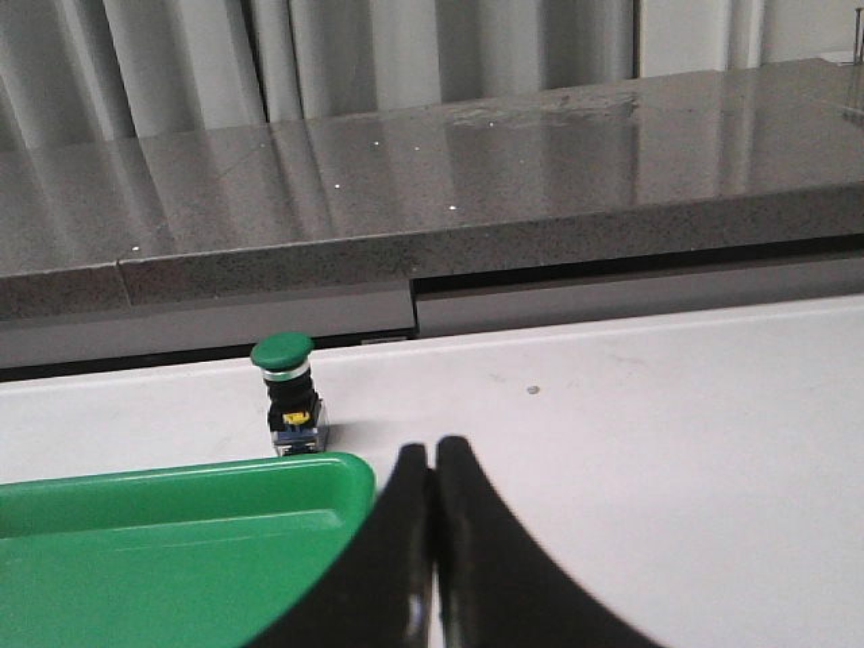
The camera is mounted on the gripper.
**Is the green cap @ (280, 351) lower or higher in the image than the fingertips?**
The green cap @ (280, 351) is higher in the image.

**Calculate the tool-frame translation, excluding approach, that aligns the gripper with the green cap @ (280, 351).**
The gripper should go 9.5 centimetres left and 9.5 centimetres down.

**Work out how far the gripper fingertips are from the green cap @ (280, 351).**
The green cap @ (280, 351) is 30.2 centimetres away.

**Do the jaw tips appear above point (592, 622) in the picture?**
Yes.

